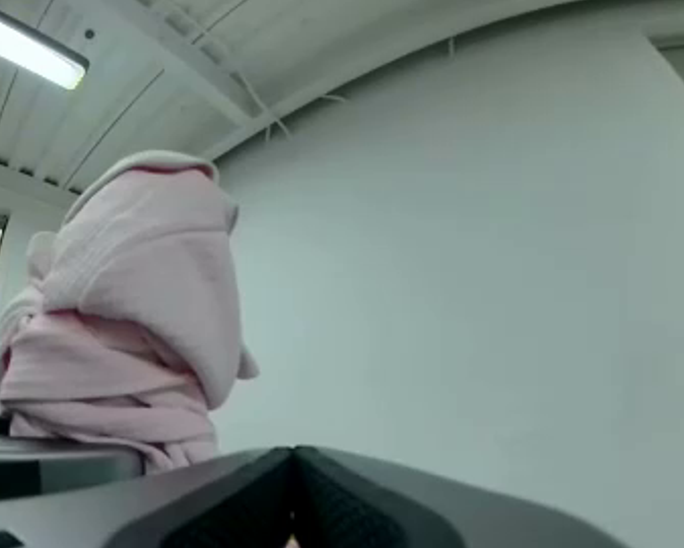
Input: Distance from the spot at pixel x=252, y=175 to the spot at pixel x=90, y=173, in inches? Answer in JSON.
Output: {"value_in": 61.3}
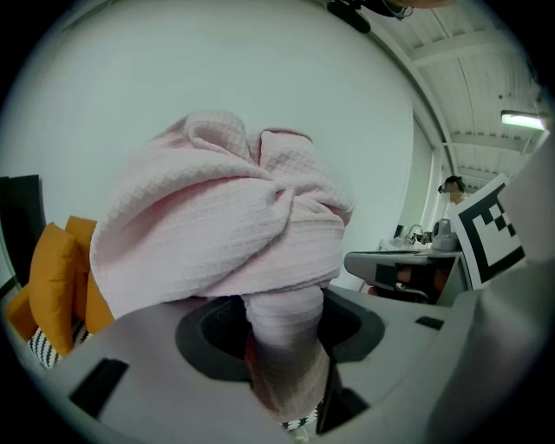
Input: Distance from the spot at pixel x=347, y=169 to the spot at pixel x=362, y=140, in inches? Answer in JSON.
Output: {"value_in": 9.4}
